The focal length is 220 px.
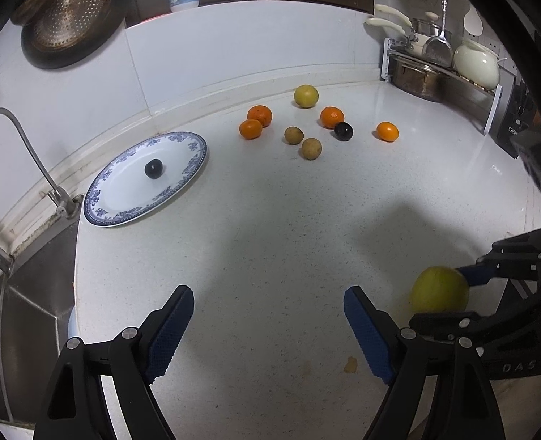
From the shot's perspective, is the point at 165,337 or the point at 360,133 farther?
the point at 360,133

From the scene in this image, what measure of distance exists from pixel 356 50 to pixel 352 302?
712mm

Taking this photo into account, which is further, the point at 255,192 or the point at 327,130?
the point at 327,130

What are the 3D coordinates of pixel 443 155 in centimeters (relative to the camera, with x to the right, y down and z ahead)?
(30.0, -11.6, 28.9)

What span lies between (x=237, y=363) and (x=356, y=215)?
177 mm

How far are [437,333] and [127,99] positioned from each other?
1.756 feet

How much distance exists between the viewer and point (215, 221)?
226mm

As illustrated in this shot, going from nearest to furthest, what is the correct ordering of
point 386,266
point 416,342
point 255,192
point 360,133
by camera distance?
point 416,342 → point 386,266 → point 255,192 → point 360,133

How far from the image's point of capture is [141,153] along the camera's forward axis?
33.8 cm

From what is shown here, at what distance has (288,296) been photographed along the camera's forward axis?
0.555 feet

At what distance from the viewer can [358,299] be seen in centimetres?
9.4

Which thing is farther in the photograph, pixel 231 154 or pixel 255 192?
pixel 231 154

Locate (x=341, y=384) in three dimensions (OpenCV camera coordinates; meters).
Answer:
(0.051, 0.116, 0.120)

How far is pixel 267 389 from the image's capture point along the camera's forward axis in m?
0.123

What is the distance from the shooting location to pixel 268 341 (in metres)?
0.147

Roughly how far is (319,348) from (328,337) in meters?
0.011

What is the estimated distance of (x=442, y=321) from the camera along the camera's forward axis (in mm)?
98

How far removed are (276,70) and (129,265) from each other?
499 millimetres

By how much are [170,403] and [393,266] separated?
221 mm

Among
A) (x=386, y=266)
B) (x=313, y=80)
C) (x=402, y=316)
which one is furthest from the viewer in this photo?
(x=313, y=80)

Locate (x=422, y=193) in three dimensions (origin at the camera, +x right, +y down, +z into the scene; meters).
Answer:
(0.192, -0.036, 0.233)

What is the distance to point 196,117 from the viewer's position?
0.415 metres

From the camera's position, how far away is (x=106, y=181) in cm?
29.8
